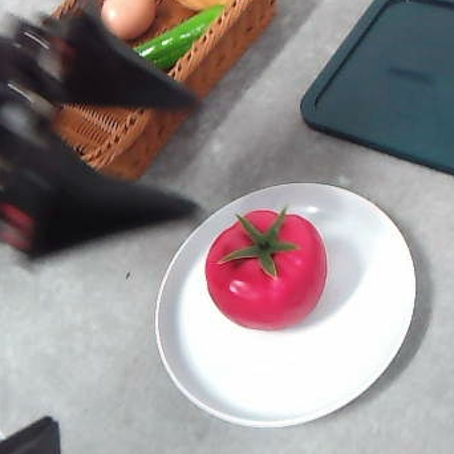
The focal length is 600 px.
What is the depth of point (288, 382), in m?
0.398
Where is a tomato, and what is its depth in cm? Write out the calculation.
Location: (266, 262)
Edge pixels: (206, 269), (325, 269)
Apparent span = 325 - 206 = 119 px
Actual span ≈ 7.7 cm
Distance = focal length * actual span / apparent span = 600 * 7.7 / 119 = 38.8 cm
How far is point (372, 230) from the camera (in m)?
0.427
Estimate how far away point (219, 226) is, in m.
0.466
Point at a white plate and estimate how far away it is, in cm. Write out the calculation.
Location: (250, 377)
Edge pixels: (170, 373), (402, 235)
Apparent span = sqrt((402 - 170)^2 + (373 - 235)^2) = 270 px
Actual span ≈ 18.6 cm
Distance = focal length * actual span / apparent span = 600 * 18.6 / 270 = 41.3 cm
